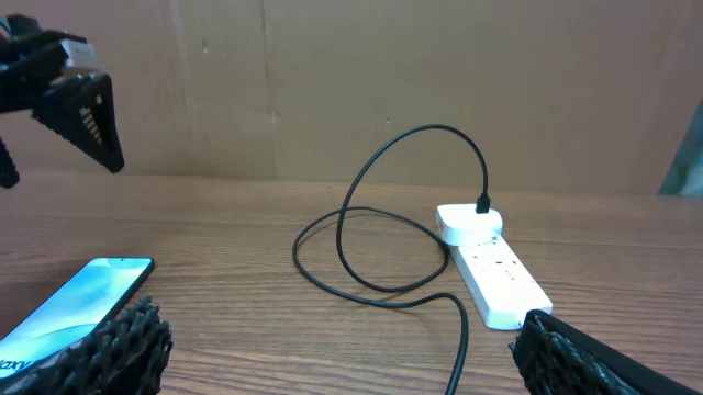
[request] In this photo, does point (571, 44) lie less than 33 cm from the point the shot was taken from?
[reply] no
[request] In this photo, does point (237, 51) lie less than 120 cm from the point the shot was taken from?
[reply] yes
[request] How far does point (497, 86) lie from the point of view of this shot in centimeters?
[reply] Estimated at 54.5 cm.
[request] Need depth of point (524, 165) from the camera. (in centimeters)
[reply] I'd say 59.5 cm.
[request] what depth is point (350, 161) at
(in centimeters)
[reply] The camera is 62.1 cm from point (350, 161).
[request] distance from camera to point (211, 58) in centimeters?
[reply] Around 56.6 cm.
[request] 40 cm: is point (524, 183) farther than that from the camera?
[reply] yes
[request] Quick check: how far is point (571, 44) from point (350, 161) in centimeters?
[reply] About 37.3 cm, straight-line.
